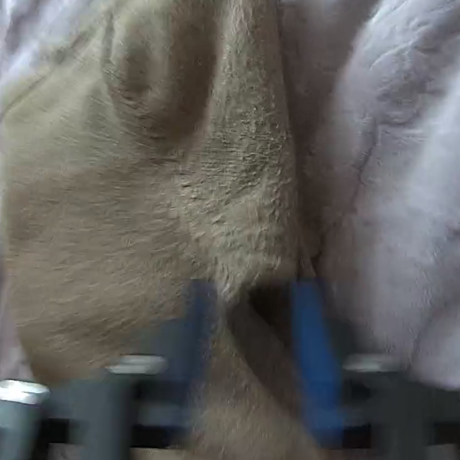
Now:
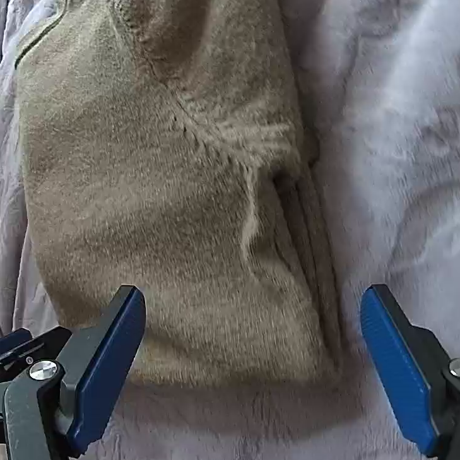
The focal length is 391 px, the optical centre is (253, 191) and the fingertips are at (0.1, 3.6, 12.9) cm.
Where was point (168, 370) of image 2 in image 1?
out of view
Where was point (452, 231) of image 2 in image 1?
out of view
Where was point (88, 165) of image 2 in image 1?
[73, 242]
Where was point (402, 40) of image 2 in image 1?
[427, 129]
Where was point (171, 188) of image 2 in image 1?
[163, 283]
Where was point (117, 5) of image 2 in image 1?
[113, 71]
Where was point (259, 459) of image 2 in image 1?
out of view
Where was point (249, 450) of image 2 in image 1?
out of view
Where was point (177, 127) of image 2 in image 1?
[170, 215]
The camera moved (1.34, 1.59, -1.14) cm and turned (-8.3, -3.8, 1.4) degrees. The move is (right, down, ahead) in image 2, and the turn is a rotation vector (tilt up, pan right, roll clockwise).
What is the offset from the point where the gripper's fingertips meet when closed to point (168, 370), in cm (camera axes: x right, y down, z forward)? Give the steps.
In image 1: out of view, so can't triangulate
Depth ≈ 17.0 cm
Right of the camera ≈ -4.1 cm
Down from the camera ≈ 8.5 cm
From the fingertips = (right, down, depth) - fingertips = (-4.1, 8.5, 17.0) - (0.1, 3.6, 12.9) = (-4.2, 4.9, 4.1) cm
Between the fingers? no
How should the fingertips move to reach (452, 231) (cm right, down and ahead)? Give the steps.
In image 1: out of view, so can't triangulate
Depth ≈ 11.3 cm
Right of the camera ≈ 6.4 cm
Down from the camera ≈ 1.3 cm
From the fingertips = (right, down, depth) - fingertips = (6.4, 1.3, 11.3) - (0.1, 3.6, 12.9) = (6.3, -2.3, -1.6) cm
Between the fingers? no
